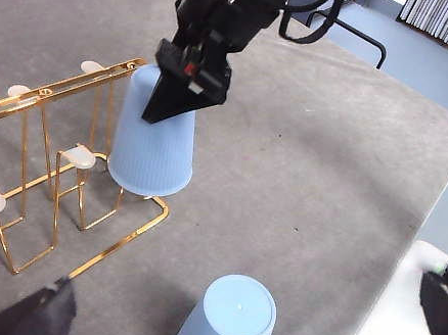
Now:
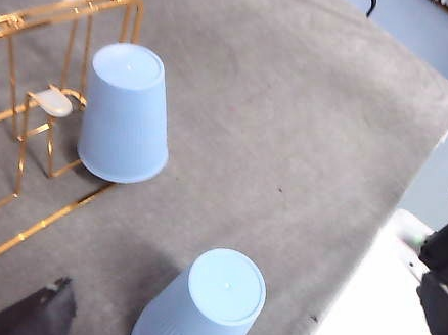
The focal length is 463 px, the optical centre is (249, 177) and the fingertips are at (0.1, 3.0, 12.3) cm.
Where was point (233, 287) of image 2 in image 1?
[245, 308]
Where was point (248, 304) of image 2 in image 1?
[260, 322]
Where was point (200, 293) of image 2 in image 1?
[216, 315]
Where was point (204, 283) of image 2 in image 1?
[218, 305]
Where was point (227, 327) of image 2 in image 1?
out of view
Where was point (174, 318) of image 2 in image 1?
out of view
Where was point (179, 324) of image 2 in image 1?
out of view
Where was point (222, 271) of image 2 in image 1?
[234, 293]
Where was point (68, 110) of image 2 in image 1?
[93, 163]
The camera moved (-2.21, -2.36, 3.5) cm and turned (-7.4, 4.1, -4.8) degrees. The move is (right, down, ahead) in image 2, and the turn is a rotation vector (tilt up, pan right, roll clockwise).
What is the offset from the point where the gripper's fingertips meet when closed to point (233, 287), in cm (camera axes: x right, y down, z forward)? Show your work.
In image 1: (245, 308)
Lens distortion: small
Without the rotation = (245, 308) rotated by (7.4, -4.1, 4.8) degrees = (204, 244)
Parallax in y = 244 − 287 = -43 px
Pixels from centre = 244 − 177 = 67 px
Depth = (focal length × move down − pixels from centre × move ahead) / parallax = (463 × (-2.36) − 67 × 3.5) / (-43) = (-1092.68 − 234.5) / (-43) = -1327.18 / (-43) = 30.9 cm
Right of the camera = (x − centre x) × depth / focal length = (233 − 249) × 30.9 / 463 = -1.1 cm
Down from the camera = (y − centre y) × depth / focal length = (287 − 177) × 30.9 / 463 = 7.3 cm
Offset = (right, down, depth) − fingertips = (-1.1, 7.3, 30.9) − (0.1, 3.0, 12.3) = (-1.2, 4.3, 18.6) cm
Between the fingers? no
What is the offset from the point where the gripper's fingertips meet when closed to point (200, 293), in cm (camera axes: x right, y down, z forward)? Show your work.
In image 1: (216, 315)
Lens distortion: small
Without the rotation = (216, 315) rotated by (7.4, -4.1, 4.8) degrees = (175, 248)
Parallax in y = 248 − 293 = -45 px
Pixels from centre = 248 − 177 = 71 px
Depth = (focal length × move down − pixels from centre × move ahead) / parallax = (463 × (-2.36) − 71 × 3.5) / (-45) = (-1092.68 − 248.5) / (-45) = -1341.18 / (-45) = 29.8 cm
Right of the camera = (x − centre x) × depth / focal length = (200 − 249) × 29.8 / 463 = -3.2 cm
Down from the camera = (y − centre y) × depth / focal length = (293 − 177) × 29.8 / 463 = 7.5 cm
Offset = (right, down, depth) − fingertips = (-3.2, 7.5, 29.8) − (0.1, 3.0, 12.3) = (-3.3, 4.5, 17.5) cm
Between the fingers? no
